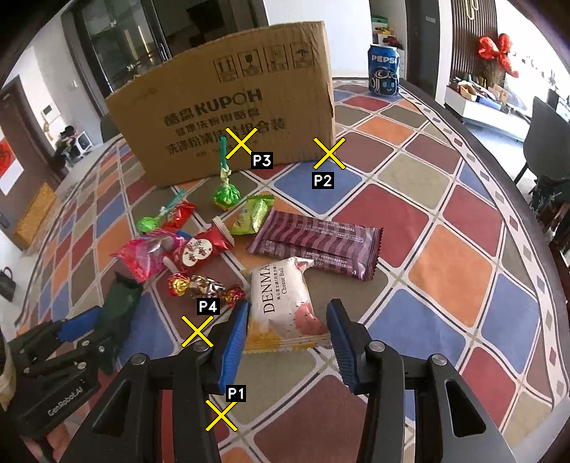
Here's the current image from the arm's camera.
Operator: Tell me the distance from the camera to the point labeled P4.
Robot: around 15 centimeters
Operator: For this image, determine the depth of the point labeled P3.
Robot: around 20 centimeters
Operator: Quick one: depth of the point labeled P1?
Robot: around 11 centimeters
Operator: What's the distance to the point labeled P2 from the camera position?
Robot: around 22 centimeters
